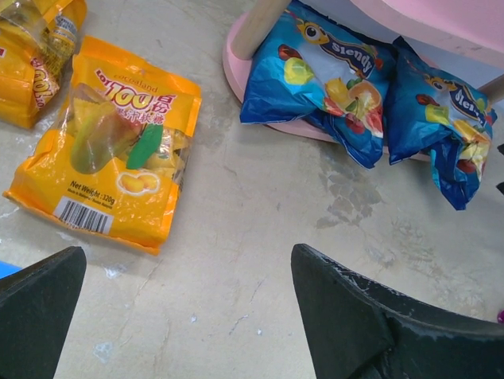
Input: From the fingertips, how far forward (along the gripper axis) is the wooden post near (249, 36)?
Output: About 296 millimeters, forward only.
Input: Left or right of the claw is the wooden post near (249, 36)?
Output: My answer: right.
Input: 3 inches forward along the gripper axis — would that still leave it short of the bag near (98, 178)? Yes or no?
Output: Yes.
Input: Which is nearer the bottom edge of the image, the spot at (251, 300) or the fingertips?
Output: The spot at (251, 300) is closer to the bottom edge than the fingertips.
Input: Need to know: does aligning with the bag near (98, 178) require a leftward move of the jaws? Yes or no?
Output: Yes.
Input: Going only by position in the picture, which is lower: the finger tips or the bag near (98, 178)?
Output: In the picture, the finger tips appear lower than the bag near (98, 178).
